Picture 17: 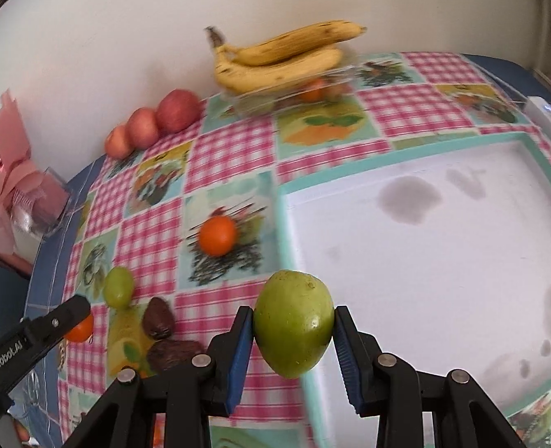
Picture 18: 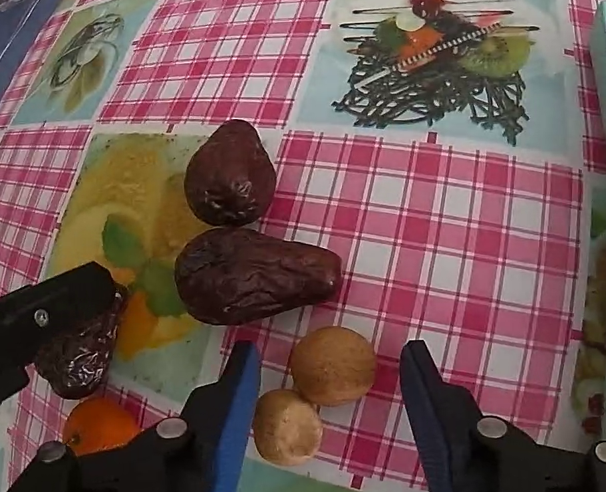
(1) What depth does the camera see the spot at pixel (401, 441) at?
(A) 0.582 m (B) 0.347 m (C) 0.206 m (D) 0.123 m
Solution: (D) 0.123 m
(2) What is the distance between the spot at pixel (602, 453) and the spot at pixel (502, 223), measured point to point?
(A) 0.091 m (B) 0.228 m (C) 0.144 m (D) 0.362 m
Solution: (A) 0.091 m
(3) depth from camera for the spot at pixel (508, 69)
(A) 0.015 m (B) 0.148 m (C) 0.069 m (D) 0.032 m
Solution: (B) 0.148 m
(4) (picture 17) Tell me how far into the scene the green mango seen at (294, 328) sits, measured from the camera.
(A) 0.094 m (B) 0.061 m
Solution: (A) 0.094 m
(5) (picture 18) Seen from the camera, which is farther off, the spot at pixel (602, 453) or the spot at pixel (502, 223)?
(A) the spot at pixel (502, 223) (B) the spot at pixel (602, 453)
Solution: (A) the spot at pixel (502, 223)
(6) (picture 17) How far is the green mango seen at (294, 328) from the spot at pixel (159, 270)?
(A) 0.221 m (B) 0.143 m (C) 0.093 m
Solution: (A) 0.221 m
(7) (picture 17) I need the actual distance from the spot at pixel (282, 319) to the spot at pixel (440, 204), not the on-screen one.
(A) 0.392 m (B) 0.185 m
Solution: (B) 0.185 m
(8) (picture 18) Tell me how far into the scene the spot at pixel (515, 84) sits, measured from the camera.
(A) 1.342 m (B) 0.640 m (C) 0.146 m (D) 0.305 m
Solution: (C) 0.146 m
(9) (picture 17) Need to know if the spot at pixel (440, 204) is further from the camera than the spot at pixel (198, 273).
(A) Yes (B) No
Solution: (B) No
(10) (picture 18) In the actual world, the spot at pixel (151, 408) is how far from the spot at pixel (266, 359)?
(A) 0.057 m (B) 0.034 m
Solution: (A) 0.057 m
